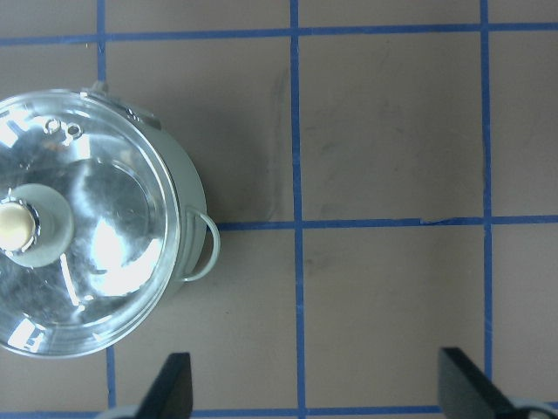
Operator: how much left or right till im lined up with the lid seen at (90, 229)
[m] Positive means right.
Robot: -0.191
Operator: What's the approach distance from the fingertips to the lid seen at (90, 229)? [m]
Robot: 0.221
